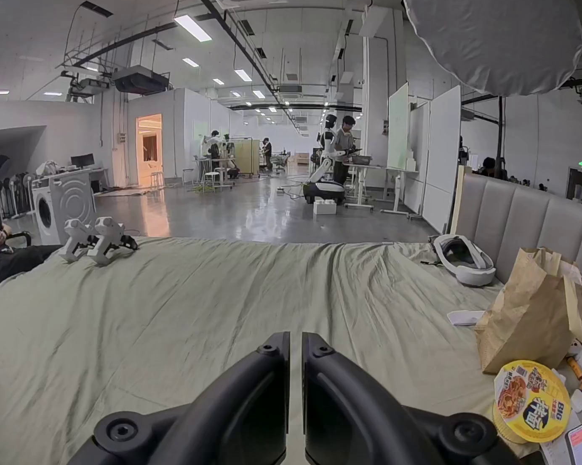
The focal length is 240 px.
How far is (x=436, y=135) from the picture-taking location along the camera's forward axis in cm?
259.6

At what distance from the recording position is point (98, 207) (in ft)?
14.047

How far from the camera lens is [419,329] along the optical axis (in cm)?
47.8

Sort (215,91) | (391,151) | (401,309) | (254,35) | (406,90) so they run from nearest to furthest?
(401,309) < (406,90) < (391,151) < (254,35) < (215,91)

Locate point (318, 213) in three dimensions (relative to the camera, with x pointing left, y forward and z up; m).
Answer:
(-0.401, 3.468, 0.283)

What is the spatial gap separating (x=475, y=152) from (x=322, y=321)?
27.331 feet

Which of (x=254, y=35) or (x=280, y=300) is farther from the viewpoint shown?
(x=254, y=35)

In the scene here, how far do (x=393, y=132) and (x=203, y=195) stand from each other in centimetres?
397.0

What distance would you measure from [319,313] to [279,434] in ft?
1.638

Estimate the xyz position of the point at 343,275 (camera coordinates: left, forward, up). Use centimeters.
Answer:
(-16.7, 73.8, -13.7)

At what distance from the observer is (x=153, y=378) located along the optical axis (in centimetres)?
33.9

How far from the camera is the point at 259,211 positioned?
147.98 inches

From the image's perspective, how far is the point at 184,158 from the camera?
20.519ft

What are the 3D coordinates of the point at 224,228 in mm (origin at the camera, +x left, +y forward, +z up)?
(850, 2981, 55)

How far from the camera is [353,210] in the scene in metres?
3.779

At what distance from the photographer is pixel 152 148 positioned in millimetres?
6286

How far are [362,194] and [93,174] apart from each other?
23.331 feet

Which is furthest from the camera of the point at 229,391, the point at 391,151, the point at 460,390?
the point at 391,151

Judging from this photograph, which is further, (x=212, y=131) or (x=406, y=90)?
(x=212, y=131)

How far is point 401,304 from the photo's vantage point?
0.577m

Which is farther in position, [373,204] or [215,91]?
[215,91]

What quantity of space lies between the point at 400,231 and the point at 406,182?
5.182 ft

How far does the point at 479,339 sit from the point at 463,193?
73.0 centimetres
